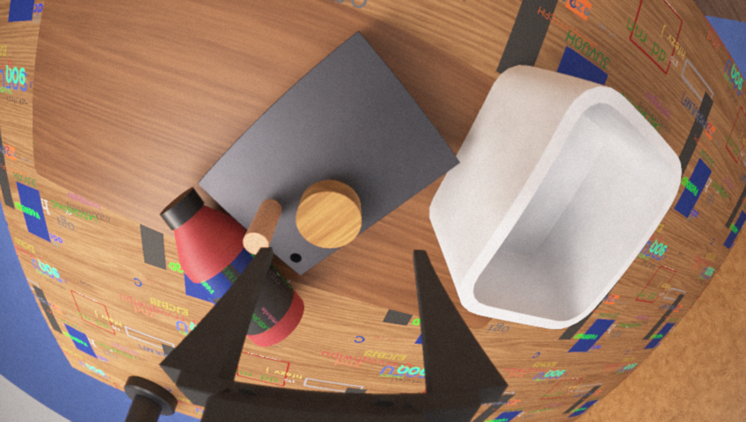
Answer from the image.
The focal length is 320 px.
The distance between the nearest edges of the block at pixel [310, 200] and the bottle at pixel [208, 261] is 0.5 centimeters.
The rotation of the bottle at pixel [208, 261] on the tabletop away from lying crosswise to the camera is 64 degrees.
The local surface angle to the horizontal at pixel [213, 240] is 55 degrees.
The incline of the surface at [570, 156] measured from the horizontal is 0 degrees.
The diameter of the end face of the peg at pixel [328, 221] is 3.7 centimeters.
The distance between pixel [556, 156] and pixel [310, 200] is 12.6 centimeters.
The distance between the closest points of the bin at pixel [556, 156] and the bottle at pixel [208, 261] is 11.4 centimeters.
